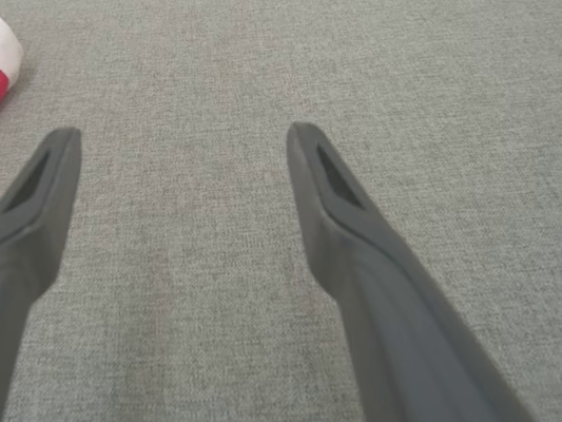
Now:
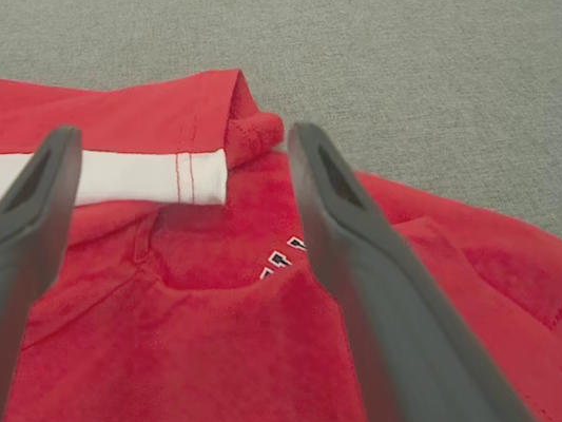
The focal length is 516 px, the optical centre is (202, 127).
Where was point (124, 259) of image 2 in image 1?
moved
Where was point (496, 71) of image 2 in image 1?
out of view
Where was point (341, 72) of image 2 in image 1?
[425, 36]
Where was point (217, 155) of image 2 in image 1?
moved
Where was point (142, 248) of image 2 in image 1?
moved
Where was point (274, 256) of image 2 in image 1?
hidden
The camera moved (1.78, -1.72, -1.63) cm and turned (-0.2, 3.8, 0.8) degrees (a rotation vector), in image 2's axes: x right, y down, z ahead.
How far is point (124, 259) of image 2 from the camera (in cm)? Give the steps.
Same point in image 1: it moved, so can't triangulate
Depth by eye ≈ 17.8 cm
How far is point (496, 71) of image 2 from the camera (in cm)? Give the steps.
Same point in image 1: out of view, so can't triangulate
Depth by eye ≈ 26.7 cm
